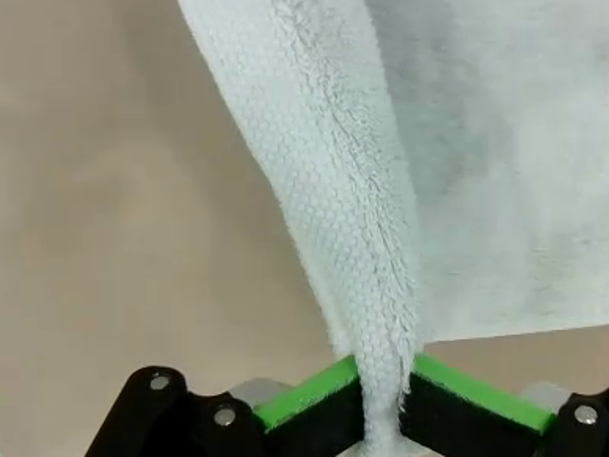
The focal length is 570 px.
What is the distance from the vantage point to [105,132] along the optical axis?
0.706ft

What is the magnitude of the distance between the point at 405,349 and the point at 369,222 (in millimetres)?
30

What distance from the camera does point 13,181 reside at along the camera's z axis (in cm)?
23.6

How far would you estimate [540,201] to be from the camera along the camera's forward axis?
7.45 inches

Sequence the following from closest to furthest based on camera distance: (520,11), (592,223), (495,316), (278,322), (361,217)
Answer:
(361,217) < (520,11) < (592,223) < (495,316) < (278,322)

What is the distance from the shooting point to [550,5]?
0.162 meters

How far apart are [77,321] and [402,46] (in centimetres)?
19.5

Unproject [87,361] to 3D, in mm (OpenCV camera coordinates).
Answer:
(-111, 68, 271)

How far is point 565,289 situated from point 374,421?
11.2cm

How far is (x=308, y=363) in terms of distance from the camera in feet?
0.785

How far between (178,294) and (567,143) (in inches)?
6.53

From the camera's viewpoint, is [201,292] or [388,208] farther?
[201,292]

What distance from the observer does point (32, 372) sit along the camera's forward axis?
287 mm

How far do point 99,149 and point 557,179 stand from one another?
0.575ft

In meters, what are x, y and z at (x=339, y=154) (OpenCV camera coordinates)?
(0.008, -0.016, 0.123)

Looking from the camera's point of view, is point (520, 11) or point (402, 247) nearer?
point (402, 247)

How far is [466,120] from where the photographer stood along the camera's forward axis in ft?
0.602

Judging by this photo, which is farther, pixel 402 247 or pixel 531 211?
pixel 531 211

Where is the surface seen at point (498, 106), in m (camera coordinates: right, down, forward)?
(0.064, -0.041, 0.179)

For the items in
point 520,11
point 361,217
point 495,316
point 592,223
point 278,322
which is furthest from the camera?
point 278,322

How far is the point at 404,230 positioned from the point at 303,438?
5.1cm

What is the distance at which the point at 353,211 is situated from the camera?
124 mm

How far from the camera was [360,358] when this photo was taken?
12.6cm
